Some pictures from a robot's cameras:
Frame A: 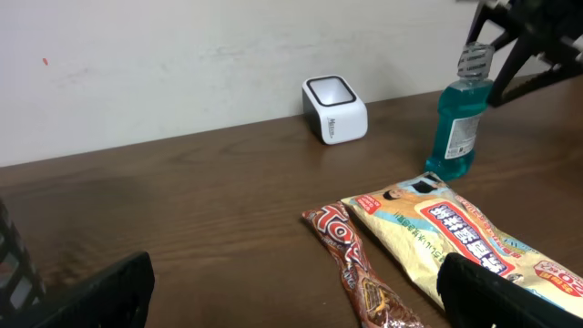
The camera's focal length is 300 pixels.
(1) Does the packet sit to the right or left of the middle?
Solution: right
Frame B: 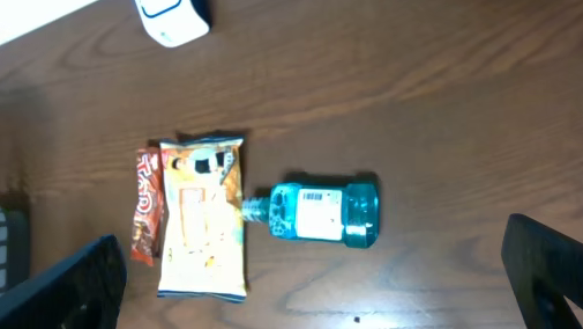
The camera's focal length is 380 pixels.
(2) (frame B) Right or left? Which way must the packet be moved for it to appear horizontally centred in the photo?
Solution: right
